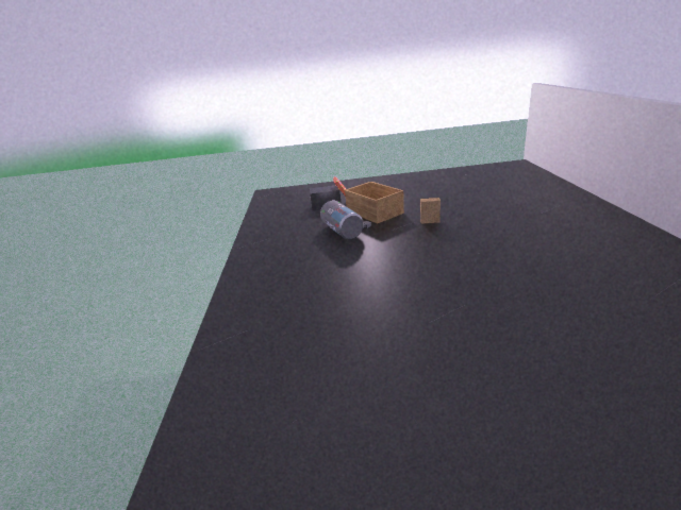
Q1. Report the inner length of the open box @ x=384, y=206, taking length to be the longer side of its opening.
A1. Approximately 125 mm.

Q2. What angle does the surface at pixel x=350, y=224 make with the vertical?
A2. Approximately 0 deg.

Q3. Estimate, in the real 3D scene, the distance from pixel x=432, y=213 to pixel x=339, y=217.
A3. Approximately 235 mm.

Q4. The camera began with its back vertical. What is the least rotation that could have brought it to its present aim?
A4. Approximately 27 deg.

